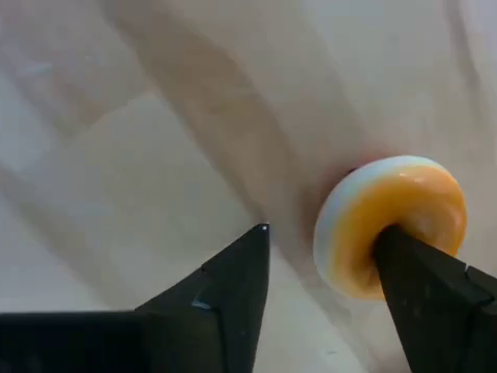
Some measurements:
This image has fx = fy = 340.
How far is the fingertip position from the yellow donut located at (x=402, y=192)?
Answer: 0.028 meters in a straight line.
